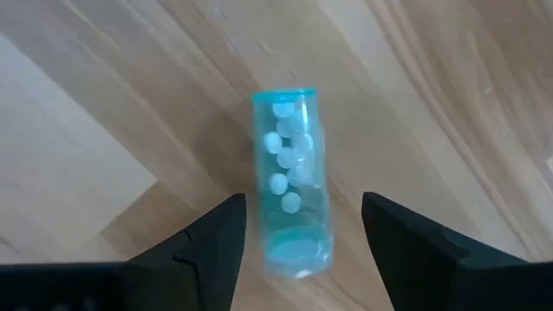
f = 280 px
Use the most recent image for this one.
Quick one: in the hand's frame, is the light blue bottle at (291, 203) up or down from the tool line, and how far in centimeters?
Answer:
up: 0.5
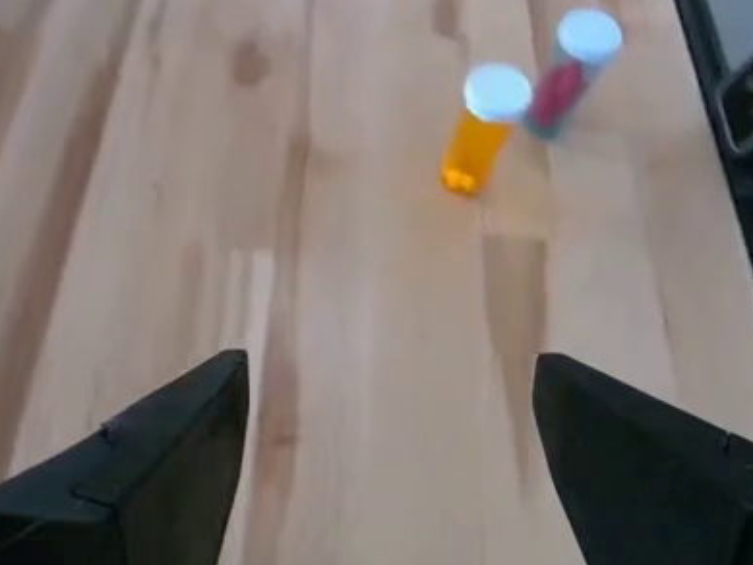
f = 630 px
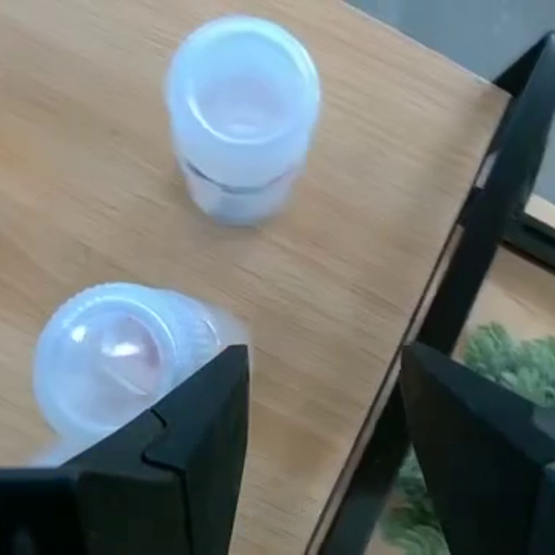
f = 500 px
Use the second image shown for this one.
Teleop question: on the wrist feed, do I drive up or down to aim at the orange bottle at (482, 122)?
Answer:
up
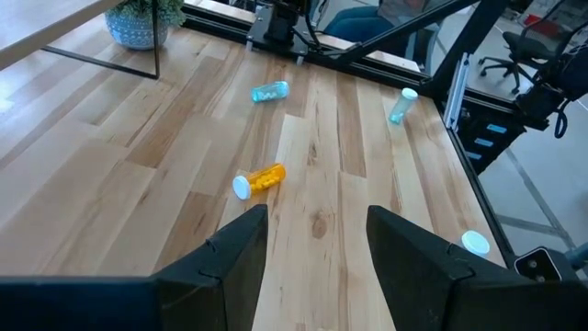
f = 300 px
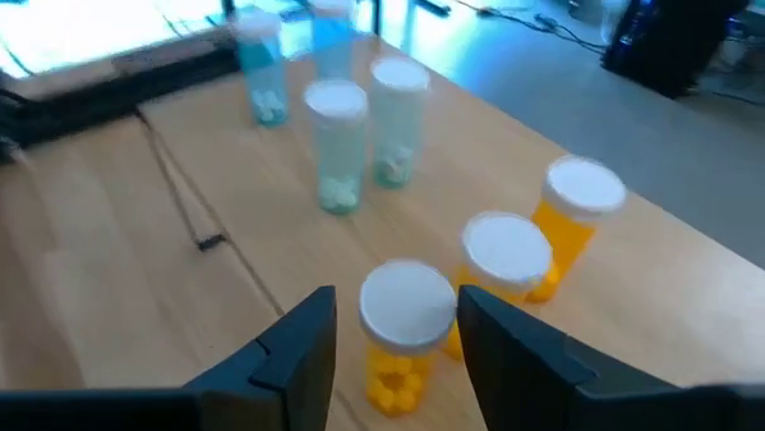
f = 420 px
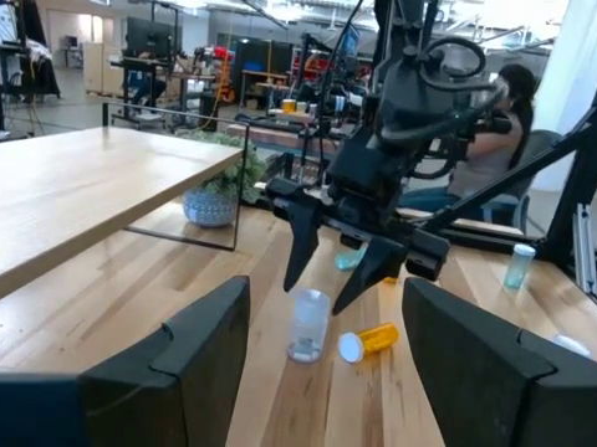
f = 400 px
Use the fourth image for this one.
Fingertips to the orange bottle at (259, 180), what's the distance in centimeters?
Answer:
24.8
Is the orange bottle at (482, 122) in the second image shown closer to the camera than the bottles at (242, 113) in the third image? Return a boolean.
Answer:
false
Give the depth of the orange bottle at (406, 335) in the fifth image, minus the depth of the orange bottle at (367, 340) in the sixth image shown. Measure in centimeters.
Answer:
-28.7
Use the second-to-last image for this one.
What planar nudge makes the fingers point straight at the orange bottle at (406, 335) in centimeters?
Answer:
right: 0.0, then down: 0.6
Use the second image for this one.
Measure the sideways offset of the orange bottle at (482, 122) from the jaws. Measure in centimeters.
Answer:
right: 4.5
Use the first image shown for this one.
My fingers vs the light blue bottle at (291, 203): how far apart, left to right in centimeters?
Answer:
left: 0.7
